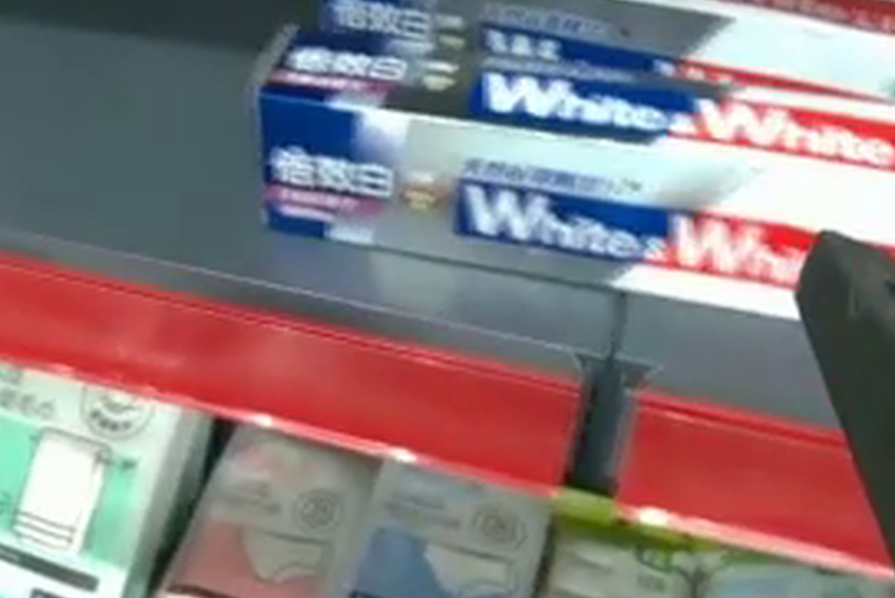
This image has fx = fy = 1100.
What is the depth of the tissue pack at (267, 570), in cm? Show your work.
Physical size ≈ 10.4 cm
Opposite edges: (184, 544), (329, 590)
Size in pixels = √((329 − 184)² + (590 − 544)²) = 152 px
Distance from the camera = focal length × physical size / size in pixels = 1100 × 10.4 / 152 = 75.3 cm
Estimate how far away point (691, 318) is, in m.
0.34
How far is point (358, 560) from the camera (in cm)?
71.6
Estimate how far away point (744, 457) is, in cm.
31.0
